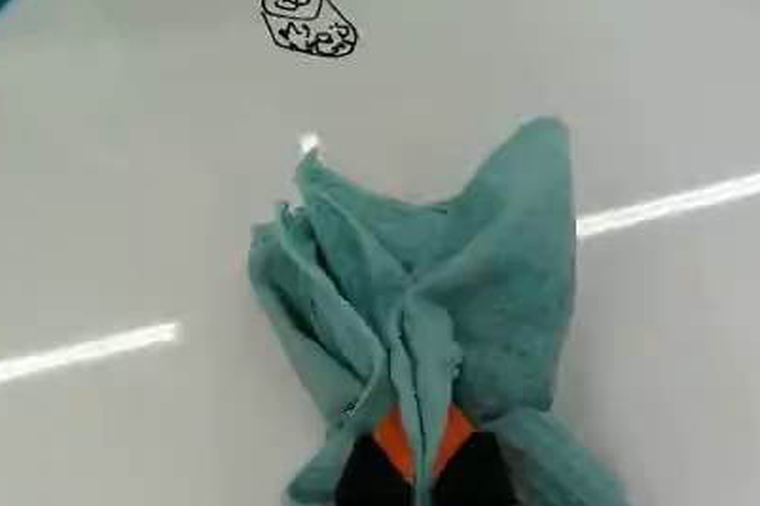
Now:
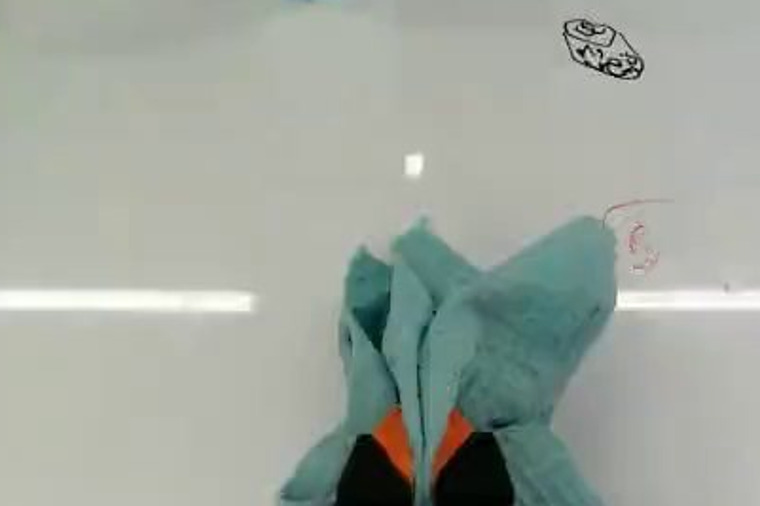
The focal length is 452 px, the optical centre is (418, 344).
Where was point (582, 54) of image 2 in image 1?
[286, 34]
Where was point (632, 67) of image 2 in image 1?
[344, 40]
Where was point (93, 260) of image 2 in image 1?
out of view
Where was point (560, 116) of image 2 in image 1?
[265, 121]
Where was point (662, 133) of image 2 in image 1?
[384, 117]
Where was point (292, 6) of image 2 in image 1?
out of view
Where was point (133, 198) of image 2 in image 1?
out of view
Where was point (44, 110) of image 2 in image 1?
out of view
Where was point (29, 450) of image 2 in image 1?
out of view
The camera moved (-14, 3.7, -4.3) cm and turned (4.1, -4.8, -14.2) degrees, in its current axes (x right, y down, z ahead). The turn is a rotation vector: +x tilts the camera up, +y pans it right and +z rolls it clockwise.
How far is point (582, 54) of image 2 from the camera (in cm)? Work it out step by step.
In image 1: (286, 34)
Lens distortion: small
Without the rotation = (286, 34) rotated by (-4.1, 4.8, 14.2) degrees = (402, 66)
Parallax in x = 402 - 582 = -180 px
Pixels from centre = 402 - 418 = -16 px
Depth = (focal length * move right - pixels from centre * move ahead) / parallax = (452 * (-14) - (-16) * (-4.3)) / (-180) = (-6328 - 68.8) / (-180) = -6396.8 / (-180) = 35.5 cm
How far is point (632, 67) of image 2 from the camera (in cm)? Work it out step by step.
In image 1: (344, 40)
Lens distortion: small
Without the rotation = (344, 40) rotated by (-4.1, 4.8, 14.2) degrees = (454, 82)
Parallax in x = 454 - 632 = -178 px
Pixels from centre = 454 - 418 = 36 px
Depth = (focal length * move right - pixels from centre * move ahead) / parallax = (452 * (-14) - 36 * (-4.3)) / (-178) = (-6328 - (-154.8)) / (-178) = -6173.2 / (-178) = 34.7 cm
